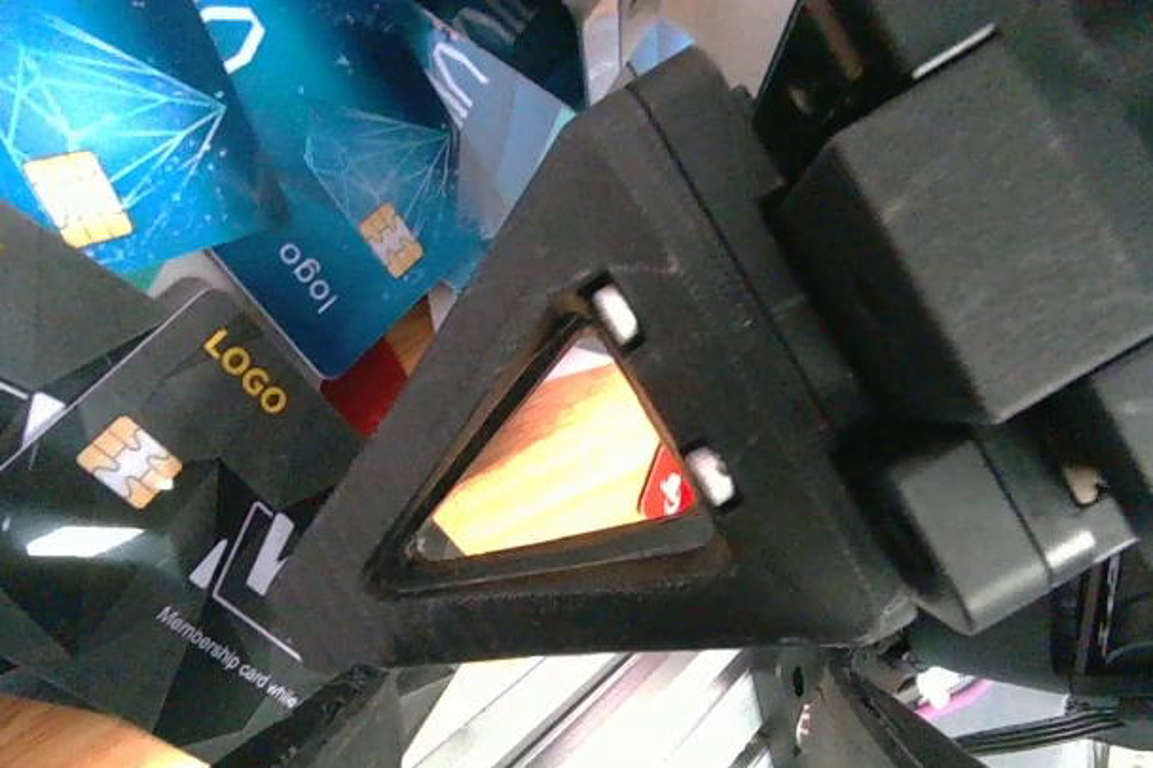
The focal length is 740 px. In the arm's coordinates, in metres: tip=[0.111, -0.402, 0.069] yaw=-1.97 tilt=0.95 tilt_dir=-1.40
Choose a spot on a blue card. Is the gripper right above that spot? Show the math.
Blue card: at (128, 143)
Where the gripper would land: (366, 635)
Gap right in the picture ≈ -0.040 m
Gap up in the picture ≈ 0.074 m
Picture right, in the arm's axes = (cos(yaw), sin(yaw)) = (cos(-1.97), sin(-1.97)) = (-0.389, -0.921)
Picture up, in the arm's axes = (-sin(yaw), cos(yaw)) = (0.921, -0.389)
Move = gap right × picture right + gap up × picture up = -0.040 × (-0.389, -0.921) + 0.074 × (0.921, -0.389) = (0.084, 0.008) m
Goal = tip + move = (0.111, -0.402) + (0.084, 0.008) = (0.195, -0.394) m
Distance to move = √(0.084² + 0.008²) = 0.084 m
Lined up (within 0.02 m)? 0.084 ≥ 0.02, so no
